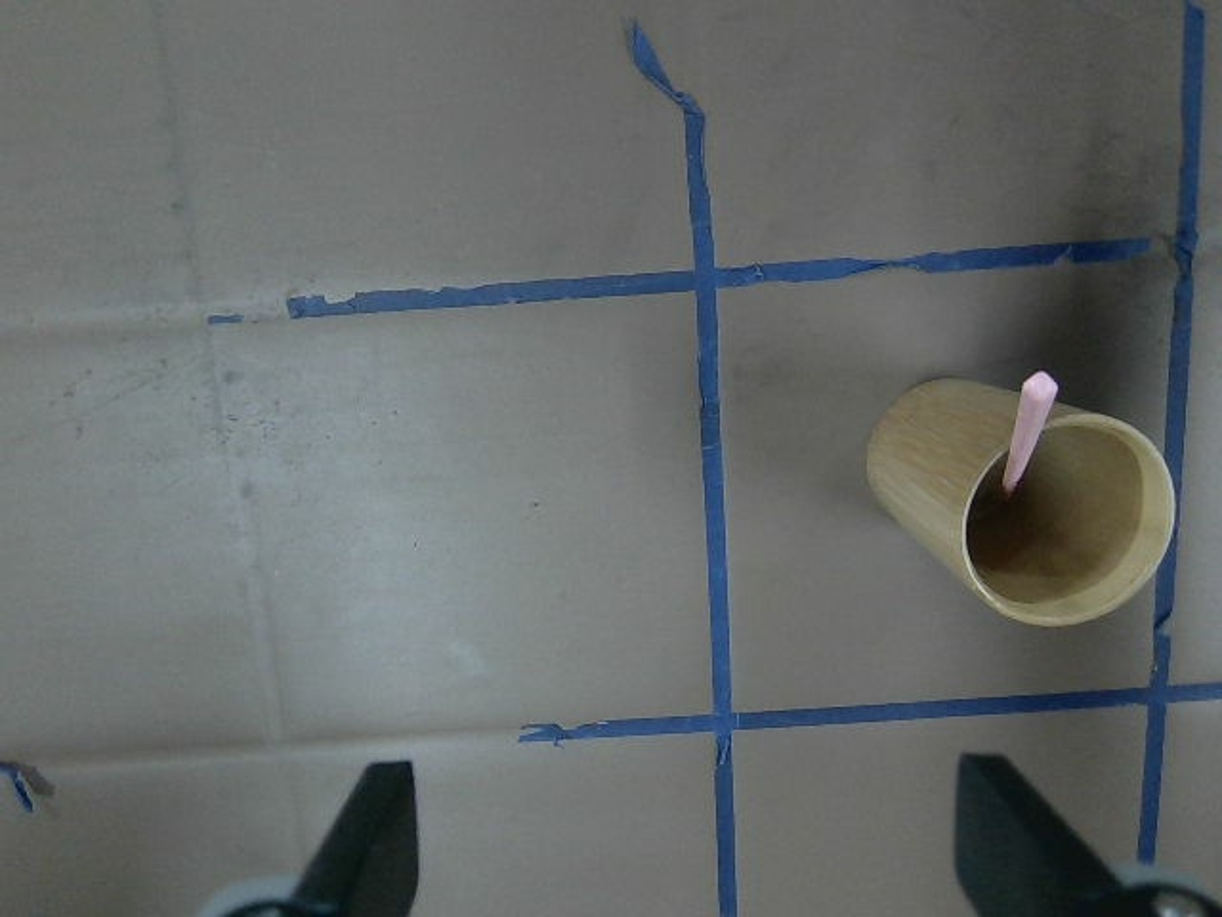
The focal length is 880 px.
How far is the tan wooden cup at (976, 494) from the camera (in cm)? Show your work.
True size ~ 13.8 cm
Endpoints: (867, 465), (1166, 546)
Size in the image = sqrt((1166 - 867)**2 + (546 - 465)**2) = 310 px
Distance from the camera = focal length * true size / size in the image = 880 * 13.8 / 310 = 39.2 cm
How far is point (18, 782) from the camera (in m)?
0.497
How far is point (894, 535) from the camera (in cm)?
46.4
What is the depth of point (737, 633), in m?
0.475
